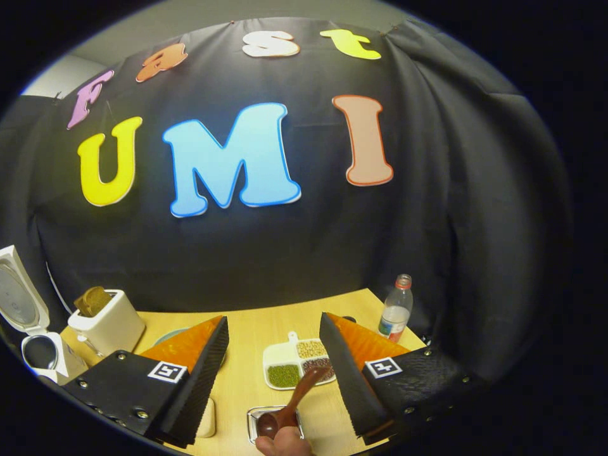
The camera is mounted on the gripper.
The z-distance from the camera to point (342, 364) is 0.08m.
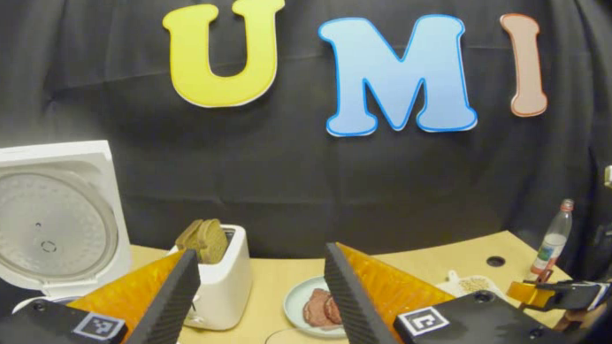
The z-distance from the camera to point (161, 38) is 0.63m.
